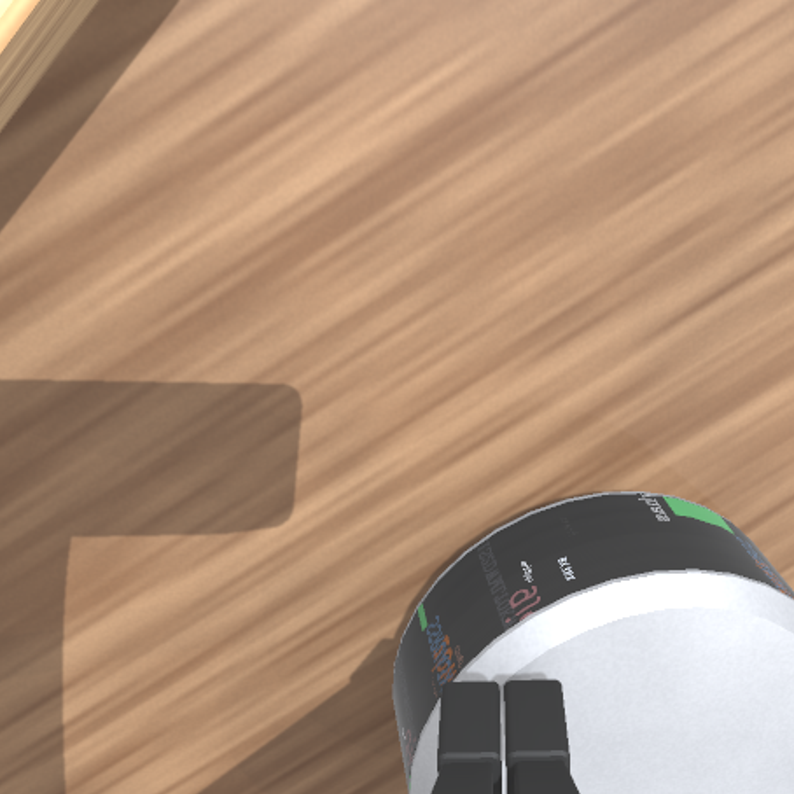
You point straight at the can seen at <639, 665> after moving 0.023 meters right and 0.001 meters up.
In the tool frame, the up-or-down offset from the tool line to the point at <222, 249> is 0.068 meters up.
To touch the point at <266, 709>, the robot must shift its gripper 0.047 meters left, 0.028 meters down and 0.030 meters forward.
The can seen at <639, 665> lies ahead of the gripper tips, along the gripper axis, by 0.008 meters.
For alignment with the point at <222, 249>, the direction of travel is left.
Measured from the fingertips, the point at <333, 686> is 0.053 meters away.
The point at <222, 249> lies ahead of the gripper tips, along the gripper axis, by 0.027 meters.
